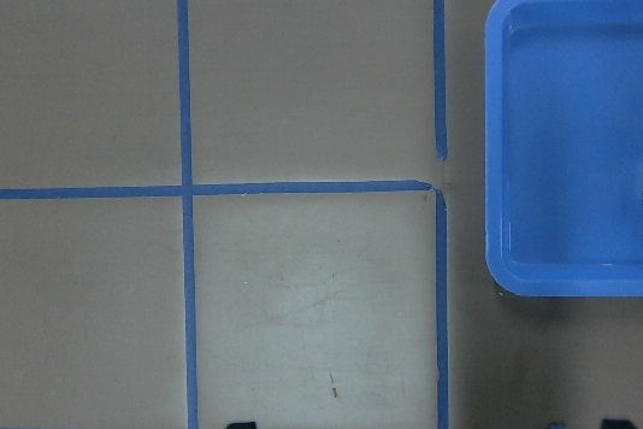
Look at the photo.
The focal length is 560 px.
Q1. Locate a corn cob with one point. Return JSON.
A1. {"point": null}

Q2. Find the tray and give the pixel. Return JSON.
A2. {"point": [627, 283]}

